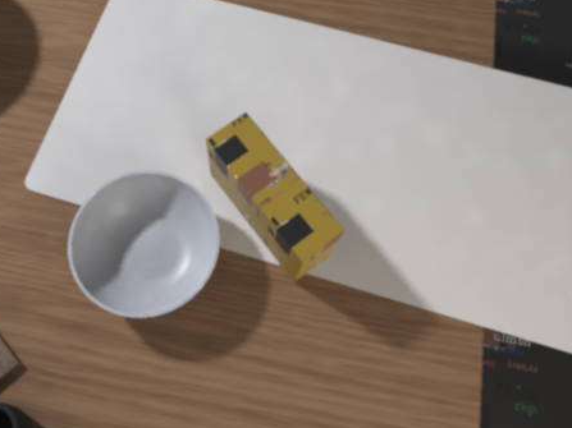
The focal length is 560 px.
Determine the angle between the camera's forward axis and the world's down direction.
Roughly 18 deg.

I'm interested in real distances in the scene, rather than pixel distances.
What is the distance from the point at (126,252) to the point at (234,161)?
Roughly 14.8 centimeters.

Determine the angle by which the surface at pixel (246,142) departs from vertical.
Roughly 90 deg.

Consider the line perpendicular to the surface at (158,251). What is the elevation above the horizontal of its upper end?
Roughly 90 deg.

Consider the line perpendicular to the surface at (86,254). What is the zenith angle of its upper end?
Roughly 59 deg.

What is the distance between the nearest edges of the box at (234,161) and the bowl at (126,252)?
Roughly 2.5 centimeters.

